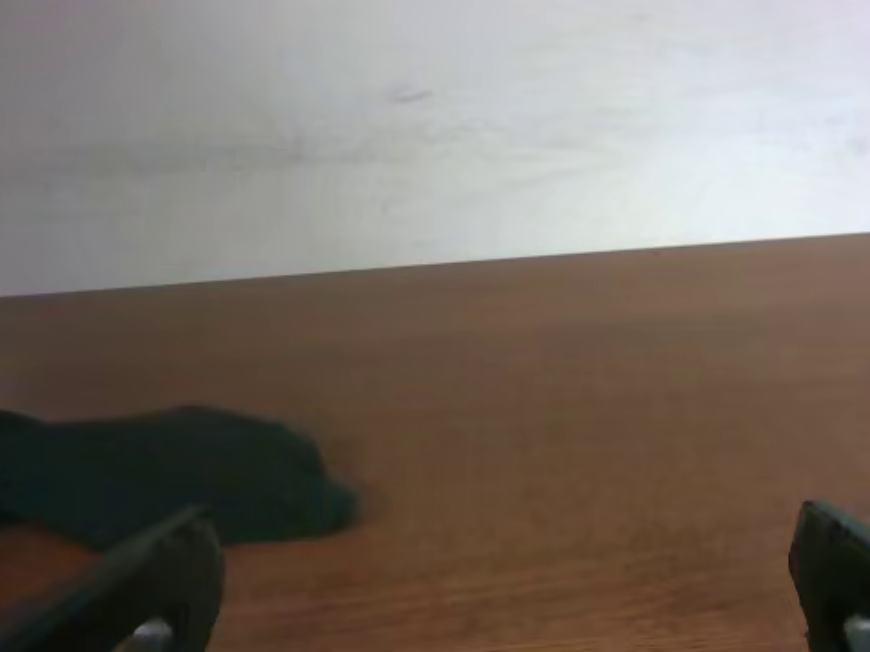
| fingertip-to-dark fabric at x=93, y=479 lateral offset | 9.0 in left |
